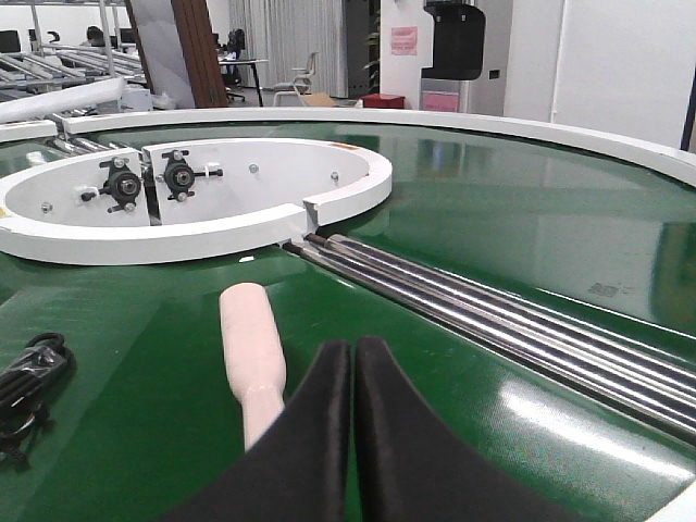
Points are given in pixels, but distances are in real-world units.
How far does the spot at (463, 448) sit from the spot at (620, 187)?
I get 944 millimetres.
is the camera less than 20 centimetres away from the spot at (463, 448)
yes
